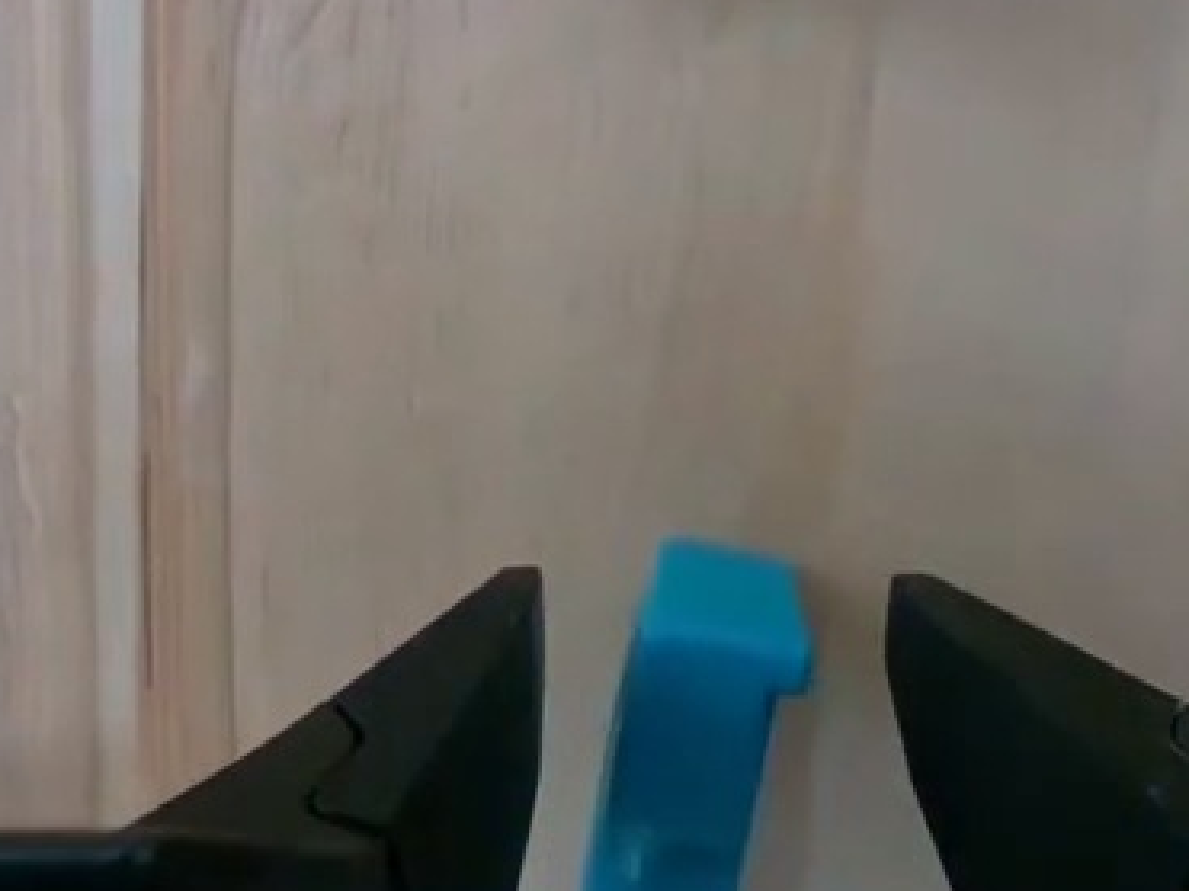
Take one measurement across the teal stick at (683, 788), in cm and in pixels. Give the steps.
Real size ≈ 1.5 cm
Edges: (607, 769), (754, 806)
Size in pixels = sqrt((754 - 607)^2 + (806 - 769)^2) = 152 px
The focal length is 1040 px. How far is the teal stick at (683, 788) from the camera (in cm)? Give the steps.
Distance = focal length * real size / size in pixels = 1040 * 1.5 / 152 = 10.3 cm
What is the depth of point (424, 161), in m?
0.12
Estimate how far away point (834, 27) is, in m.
0.12
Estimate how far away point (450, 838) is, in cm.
6.7
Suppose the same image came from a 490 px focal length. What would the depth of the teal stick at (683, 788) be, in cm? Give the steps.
Distance = focal length * real size / size in pixels = 490 * 1.5 / 152 = 4.8 cm
